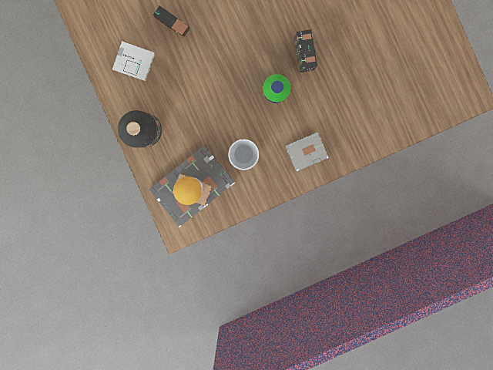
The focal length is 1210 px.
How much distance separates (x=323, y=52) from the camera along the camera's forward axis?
3.066 m

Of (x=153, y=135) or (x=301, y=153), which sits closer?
(x=153, y=135)

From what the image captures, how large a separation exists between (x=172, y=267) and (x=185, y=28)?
96.4cm

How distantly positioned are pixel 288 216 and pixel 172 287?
0.417 m

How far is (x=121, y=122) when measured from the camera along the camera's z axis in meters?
2.828

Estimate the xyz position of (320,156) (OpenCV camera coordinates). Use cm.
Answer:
(18.6, -7.3, 304.6)

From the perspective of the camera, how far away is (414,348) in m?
3.721

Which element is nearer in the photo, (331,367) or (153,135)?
(153,135)

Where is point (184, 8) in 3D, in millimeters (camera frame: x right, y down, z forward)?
(-157, -449, 3062)

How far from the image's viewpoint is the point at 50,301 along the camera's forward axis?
371.7cm

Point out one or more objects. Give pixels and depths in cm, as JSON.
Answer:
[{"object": "book", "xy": [199, 169], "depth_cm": 304.8}]

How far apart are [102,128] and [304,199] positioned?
0.658m

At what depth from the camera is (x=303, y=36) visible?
2897 mm

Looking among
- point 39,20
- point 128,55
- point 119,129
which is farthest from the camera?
point 39,20

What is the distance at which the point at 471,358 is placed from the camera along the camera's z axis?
372.2 centimetres

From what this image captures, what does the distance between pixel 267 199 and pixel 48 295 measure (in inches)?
38.20

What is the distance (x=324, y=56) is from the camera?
3.066 m

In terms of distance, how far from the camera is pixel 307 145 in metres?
3.045
